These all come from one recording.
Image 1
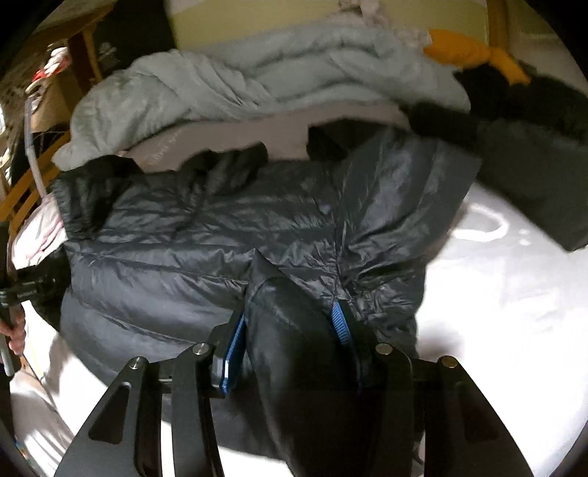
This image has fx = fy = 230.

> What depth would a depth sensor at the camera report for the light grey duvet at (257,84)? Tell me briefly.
Estimated at 482 mm.
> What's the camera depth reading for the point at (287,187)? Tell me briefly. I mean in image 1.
287 mm or so.
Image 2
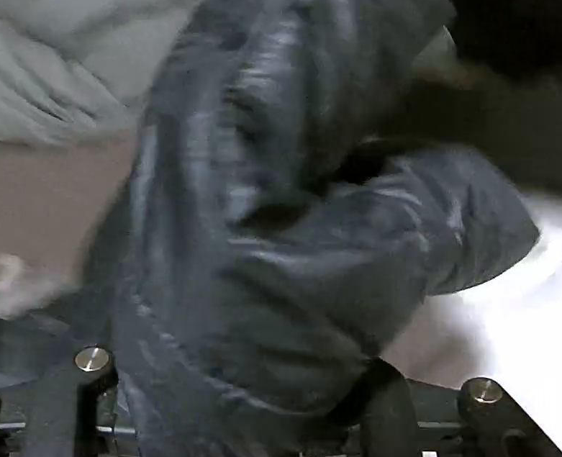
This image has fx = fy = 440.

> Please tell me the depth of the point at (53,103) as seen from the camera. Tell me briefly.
Depth: 549 mm.
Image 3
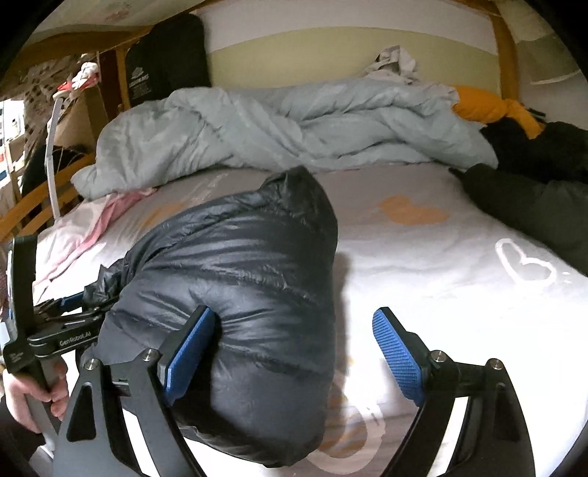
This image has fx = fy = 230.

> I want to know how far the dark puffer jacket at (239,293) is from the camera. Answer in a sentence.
That's 117 mm.
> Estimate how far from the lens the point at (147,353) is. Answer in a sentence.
It's about 67 mm away.
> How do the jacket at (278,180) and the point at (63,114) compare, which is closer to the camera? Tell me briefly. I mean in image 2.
the jacket at (278,180)
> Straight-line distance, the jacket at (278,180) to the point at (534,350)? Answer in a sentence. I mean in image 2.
I get 304 mm.
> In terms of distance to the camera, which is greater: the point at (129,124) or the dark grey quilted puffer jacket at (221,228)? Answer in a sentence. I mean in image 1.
The farther one is the point at (129,124).
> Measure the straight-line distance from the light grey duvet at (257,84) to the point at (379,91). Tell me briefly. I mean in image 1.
Somewhere around 340 mm.
